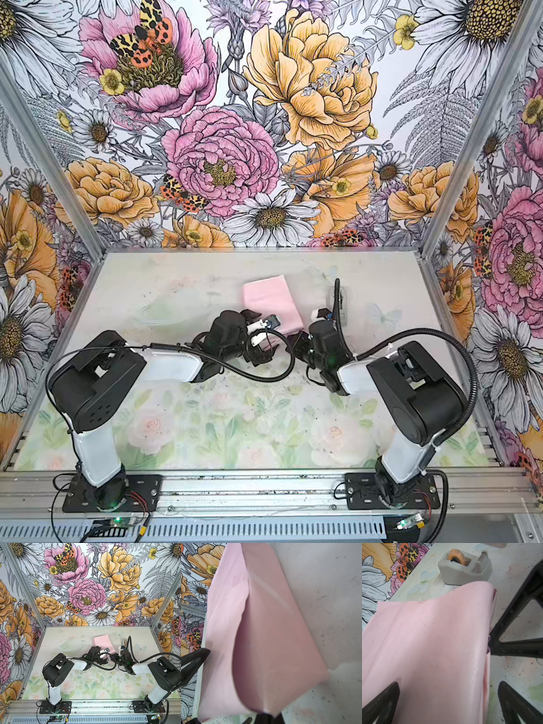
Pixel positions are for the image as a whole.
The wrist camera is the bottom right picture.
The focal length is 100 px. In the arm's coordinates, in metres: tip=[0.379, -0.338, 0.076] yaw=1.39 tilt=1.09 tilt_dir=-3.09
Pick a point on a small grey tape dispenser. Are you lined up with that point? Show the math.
Small grey tape dispenser: pixel (464, 569)
Going straight down, the gripper lands at: (448, 689)
Offset right in the image ≈ 0.030 m
Offset up in the image ≈ 0.211 m
Image right, in the arm's axes = (cos(yaw), sin(yaw)) = (cos(1.39), sin(1.39)) = (0.180, 0.984)
Image up, in the arm's axes = (-sin(yaw), cos(yaw)) = (-0.984, 0.180)
Move = offset right * image right + offset up * image up = 0.030 * (0.180, 0.984) + 0.211 * (-0.984, 0.180) = (-0.202, 0.068) m
New position = tip + move = (0.379, -0.338) + (-0.202, 0.068) = (0.177, -0.270) m
Length of the move = sqrt((-0.202)^2 + 0.068^2) = 0.213 m
Lined up (within 0.02 m)? 0.213 >= 0.02, so no
